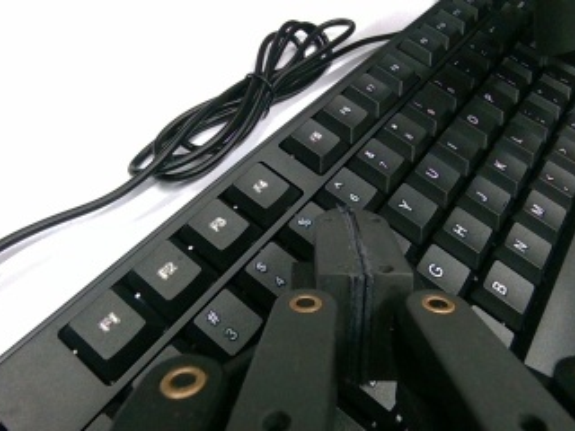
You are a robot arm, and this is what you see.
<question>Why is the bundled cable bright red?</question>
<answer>It isn't red; the cable is black.</answer>
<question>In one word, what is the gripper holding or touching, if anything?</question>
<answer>Unsure</answer>
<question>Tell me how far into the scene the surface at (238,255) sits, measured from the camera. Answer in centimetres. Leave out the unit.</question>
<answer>11.6</answer>
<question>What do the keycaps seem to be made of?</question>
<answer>Black plastic</answer>
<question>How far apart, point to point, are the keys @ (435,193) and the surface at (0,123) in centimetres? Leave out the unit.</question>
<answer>16.8</answer>
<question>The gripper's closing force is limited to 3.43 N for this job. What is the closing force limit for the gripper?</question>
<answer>The gripper's closing force is limited to 3.43 N.</answer>
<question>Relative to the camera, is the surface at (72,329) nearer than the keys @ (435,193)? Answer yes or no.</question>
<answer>Yes</answer>
